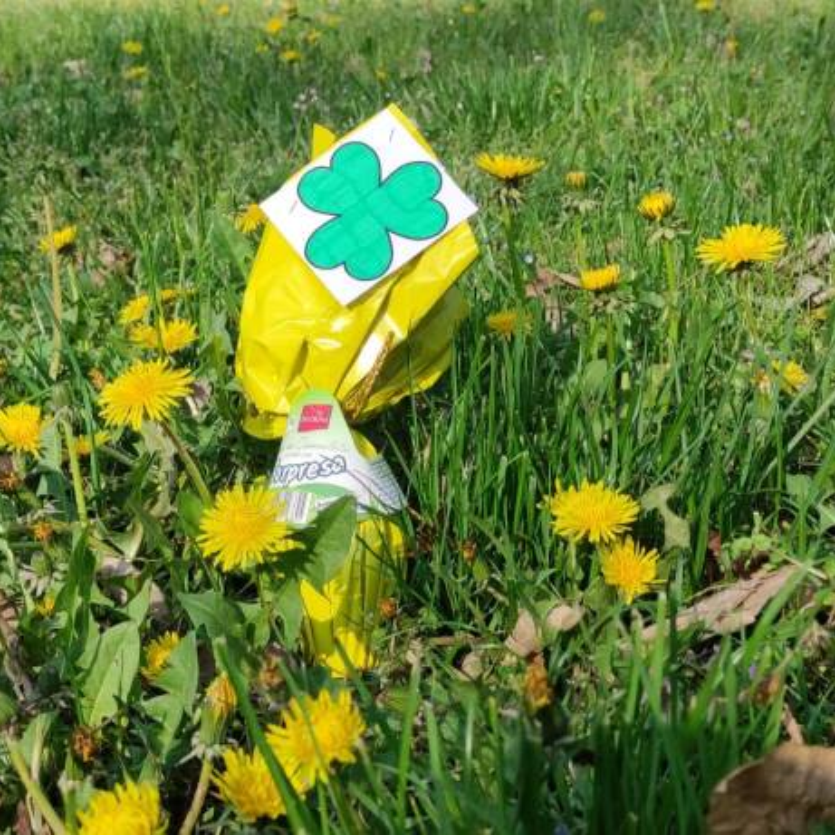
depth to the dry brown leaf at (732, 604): 22.8 inches.
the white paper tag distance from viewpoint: 24.0 inches.
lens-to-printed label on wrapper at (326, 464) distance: 23.0 inches.
